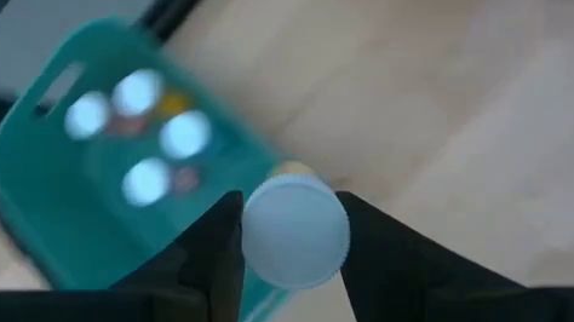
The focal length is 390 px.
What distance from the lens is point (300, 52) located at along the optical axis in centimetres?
28.4

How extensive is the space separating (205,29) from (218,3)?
0.02 metres

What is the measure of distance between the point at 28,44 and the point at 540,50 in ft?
5.14

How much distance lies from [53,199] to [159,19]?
0.15 metres

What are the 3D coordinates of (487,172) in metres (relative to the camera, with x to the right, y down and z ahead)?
(0.128, 0.007, 0.263)

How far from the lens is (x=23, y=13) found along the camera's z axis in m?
1.32

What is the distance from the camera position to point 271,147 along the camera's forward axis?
0.943 feet

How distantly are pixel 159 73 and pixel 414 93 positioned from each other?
0.18 metres

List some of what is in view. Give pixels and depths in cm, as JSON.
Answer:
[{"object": "teal plastic bin", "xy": [47, 223], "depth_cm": 25.1}, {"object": "white-capped orange pill bottle", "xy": [294, 233], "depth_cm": 9.2}]

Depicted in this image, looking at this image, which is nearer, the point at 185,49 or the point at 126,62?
the point at 126,62

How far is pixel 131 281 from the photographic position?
0.06 meters

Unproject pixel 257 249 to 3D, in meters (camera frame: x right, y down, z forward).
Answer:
(-0.007, 0.021, 0.092)

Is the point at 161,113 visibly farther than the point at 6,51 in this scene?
No

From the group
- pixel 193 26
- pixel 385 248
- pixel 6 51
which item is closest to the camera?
pixel 385 248

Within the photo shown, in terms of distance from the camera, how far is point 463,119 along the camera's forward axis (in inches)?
10.44

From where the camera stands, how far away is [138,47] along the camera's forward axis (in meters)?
0.25

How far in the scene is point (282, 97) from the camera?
286mm

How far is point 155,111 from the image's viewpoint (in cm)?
29.8
